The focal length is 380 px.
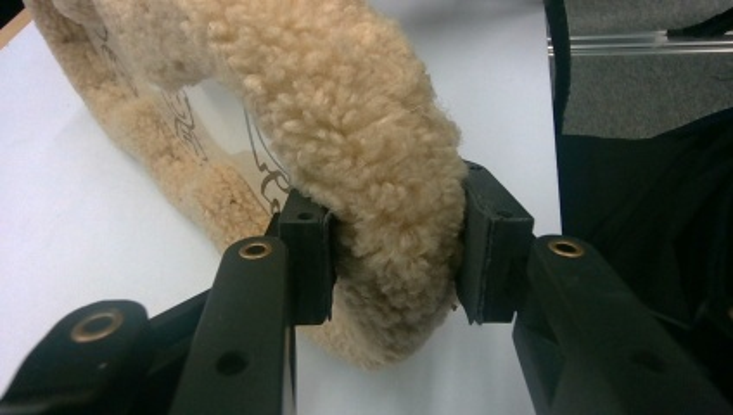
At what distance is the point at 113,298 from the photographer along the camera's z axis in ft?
0.615

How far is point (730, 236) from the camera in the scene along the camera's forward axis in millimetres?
202

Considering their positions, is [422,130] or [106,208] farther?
[106,208]

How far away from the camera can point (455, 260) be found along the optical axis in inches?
3.83

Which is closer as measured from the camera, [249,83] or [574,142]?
[249,83]

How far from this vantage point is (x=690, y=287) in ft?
0.671

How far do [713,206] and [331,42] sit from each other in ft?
0.816

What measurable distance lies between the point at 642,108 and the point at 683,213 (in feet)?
2.743

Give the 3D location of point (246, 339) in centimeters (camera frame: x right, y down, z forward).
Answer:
(-1.8, 2.0, 5.6)

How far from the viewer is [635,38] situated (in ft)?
3.128

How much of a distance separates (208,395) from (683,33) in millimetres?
1290

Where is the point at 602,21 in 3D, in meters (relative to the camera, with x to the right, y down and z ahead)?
(0.642, -0.500, 1.002)

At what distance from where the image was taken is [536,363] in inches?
2.92

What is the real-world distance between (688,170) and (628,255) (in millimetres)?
71

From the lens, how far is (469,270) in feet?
0.299

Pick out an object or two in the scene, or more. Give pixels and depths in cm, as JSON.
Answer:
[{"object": "thick fleece", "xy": [346, 113], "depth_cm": 8.6}]

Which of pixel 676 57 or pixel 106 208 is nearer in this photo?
pixel 106 208

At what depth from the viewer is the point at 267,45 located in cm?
8.5
